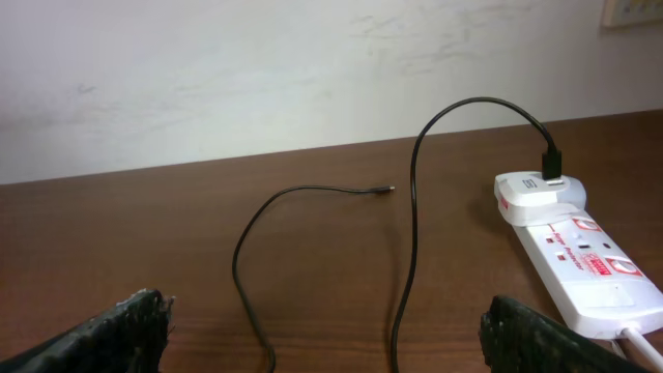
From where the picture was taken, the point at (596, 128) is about 52 centimeters away.
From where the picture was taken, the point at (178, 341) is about 30 centimeters away.
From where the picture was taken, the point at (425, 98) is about 57 centimeters away.
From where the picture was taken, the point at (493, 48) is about 52 centimeters away.
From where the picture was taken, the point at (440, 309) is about 29 centimeters away.
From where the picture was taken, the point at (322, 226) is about 42 centimeters away.
